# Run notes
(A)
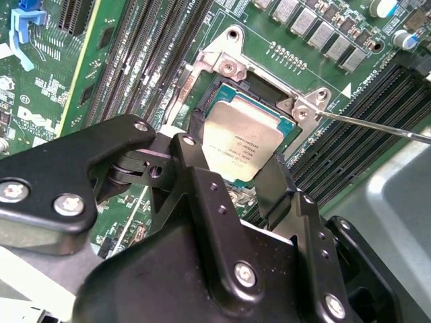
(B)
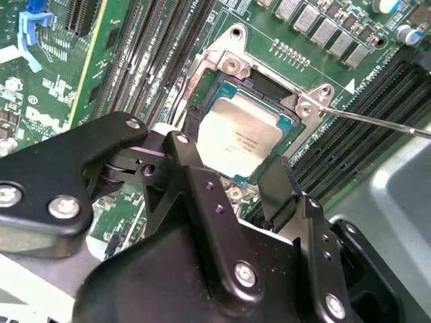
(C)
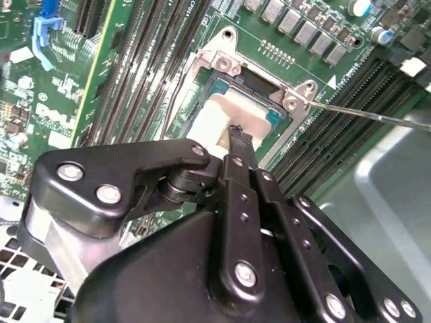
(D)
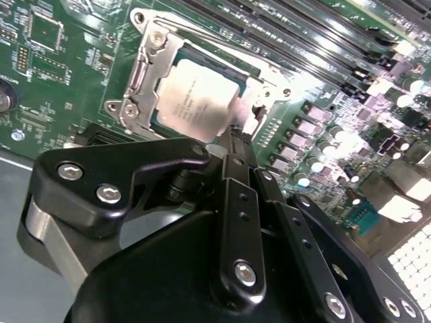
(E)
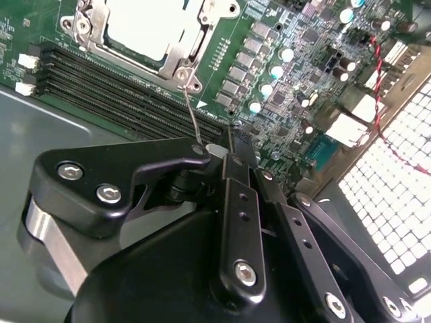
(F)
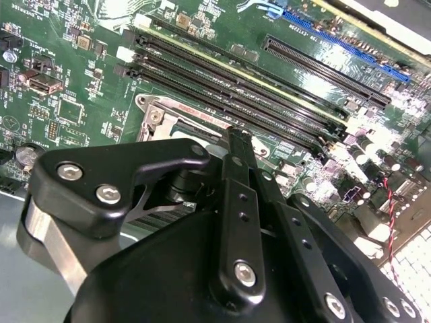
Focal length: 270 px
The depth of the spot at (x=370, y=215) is 8.1 inches.
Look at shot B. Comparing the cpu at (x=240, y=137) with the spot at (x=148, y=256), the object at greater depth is the cpu at (x=240, y=137).
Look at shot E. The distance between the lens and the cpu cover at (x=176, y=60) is 7.0 inches.
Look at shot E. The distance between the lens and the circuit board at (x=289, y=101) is 7.8 inches.
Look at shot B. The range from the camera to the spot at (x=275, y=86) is 5.5 inches.
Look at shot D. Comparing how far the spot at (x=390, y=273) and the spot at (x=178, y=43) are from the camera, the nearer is the spot at (x=178, y=43).
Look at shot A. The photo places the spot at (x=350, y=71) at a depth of 5.0 inches.
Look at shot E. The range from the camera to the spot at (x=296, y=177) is 8.3 inches.
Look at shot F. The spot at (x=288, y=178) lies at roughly 8.0 inches from the camera.
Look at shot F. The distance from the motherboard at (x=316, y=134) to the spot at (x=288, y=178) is 1.6 inches.
